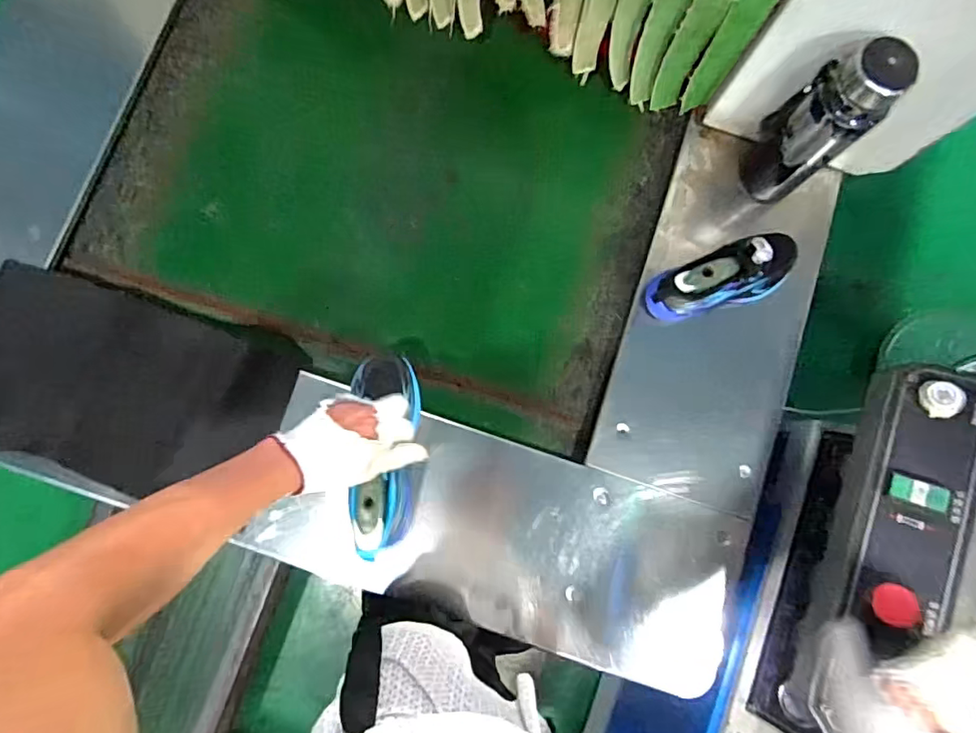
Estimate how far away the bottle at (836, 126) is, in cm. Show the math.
Opposite edges: (740, 182), (911, 47)
True span ≈ 27.7 cm
Apparent span = √((911 − 740)² + (182 − 47)²) = 218 px
Focal length ≈ 540 px
Distance from the camera = focal length × true span / apparent span = 540 × 27.7 / 218 = 68.6 cm
